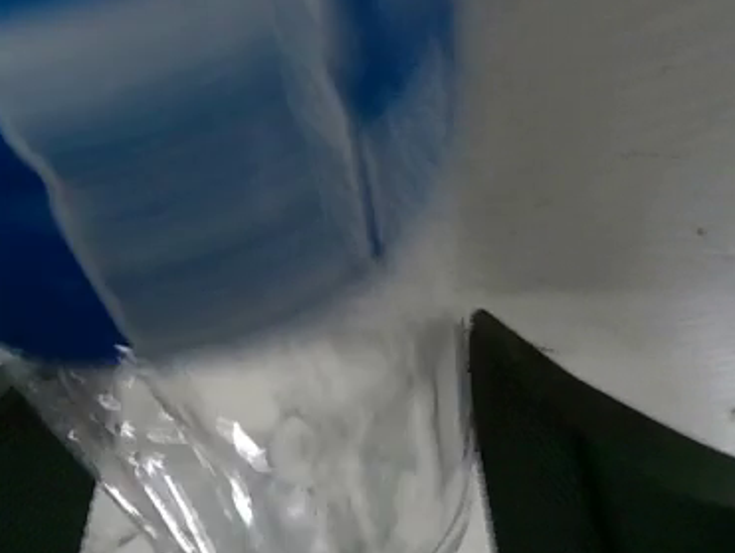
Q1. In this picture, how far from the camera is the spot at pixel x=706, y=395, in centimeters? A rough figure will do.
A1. 19 cm.

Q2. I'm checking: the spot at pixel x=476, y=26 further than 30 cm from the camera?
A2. No.

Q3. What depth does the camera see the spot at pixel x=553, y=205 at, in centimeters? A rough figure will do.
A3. 14 cm.

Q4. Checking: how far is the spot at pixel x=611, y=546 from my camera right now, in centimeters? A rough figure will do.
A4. 8 cm.

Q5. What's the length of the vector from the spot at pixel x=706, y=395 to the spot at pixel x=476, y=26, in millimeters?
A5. 116 mm.

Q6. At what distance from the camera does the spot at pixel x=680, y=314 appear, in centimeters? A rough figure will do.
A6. 16 cm.

